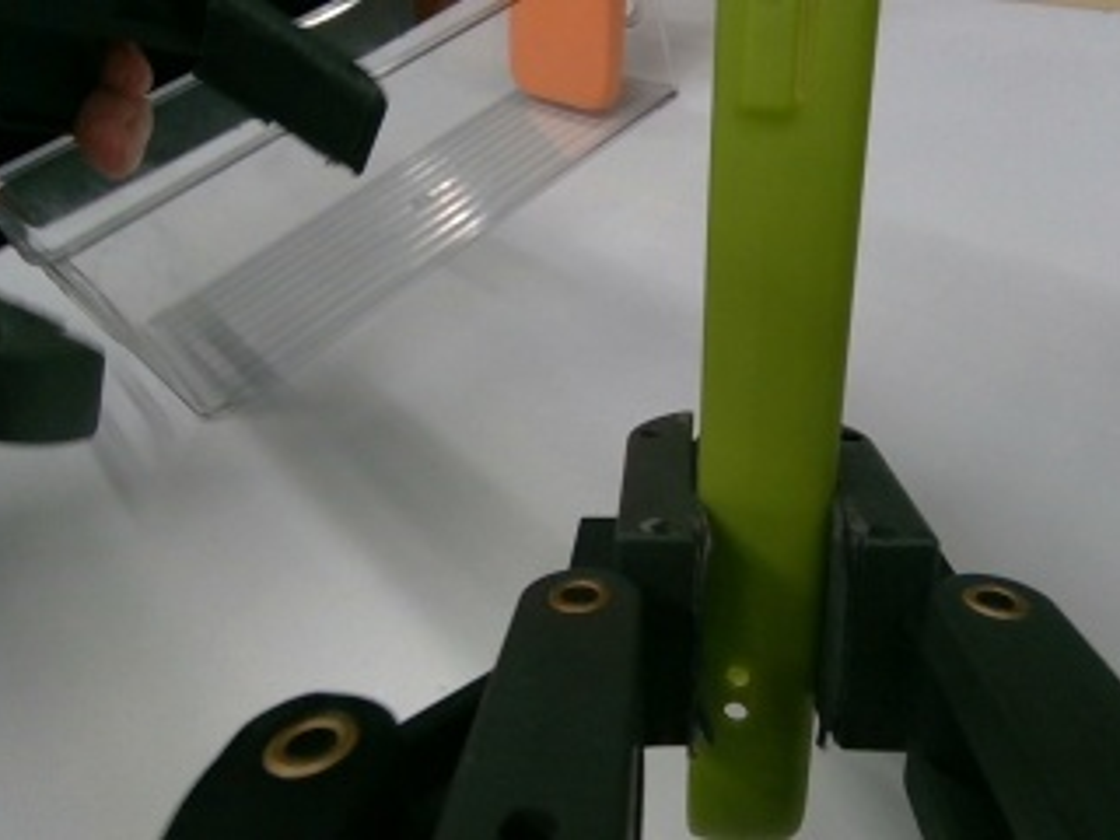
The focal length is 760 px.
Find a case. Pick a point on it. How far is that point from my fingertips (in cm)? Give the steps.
Where the fingertips would meet: at (728, 478), depth ≈ 11.2 cm
Case: at (782, 351), depth ≈ 7.7 cm
Ahead = object depth - fingertip depth = 7.7 - 11.2 = -3.5 cm
Right of the fingertips ≈ 0.3 cm
Down from the fingertips ≈ -1.5 cm
Distance = √(ahead² + right² + down²) = √((-3.5)² + 0.3² + (-1.5)²) = 3.8 cm
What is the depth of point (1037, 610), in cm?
6.6
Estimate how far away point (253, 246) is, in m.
0.330
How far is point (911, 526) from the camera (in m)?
0.074
